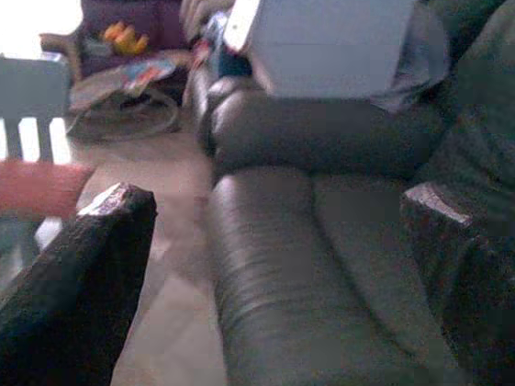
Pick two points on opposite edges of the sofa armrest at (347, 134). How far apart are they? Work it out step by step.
Physical size ≈ 55.4 cm
Edge pixels: (211, 132), (440, 136)
Apparent size = sqrt((440 - 211)^2 + (136 - 132)^2) = 229 px
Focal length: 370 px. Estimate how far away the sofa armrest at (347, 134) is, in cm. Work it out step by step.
Distance from the camera = focal length * physical size / apparent size = 370 * 55.4 / 229 = 89.5 cm
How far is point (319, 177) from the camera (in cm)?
87.2
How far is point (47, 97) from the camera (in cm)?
105.9
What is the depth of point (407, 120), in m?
0.922
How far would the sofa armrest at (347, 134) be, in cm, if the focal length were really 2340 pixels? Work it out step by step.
Distance from the camera = focal length * physical size / apparent size = 2340 * 55.4 / 229 = 566.1 cm
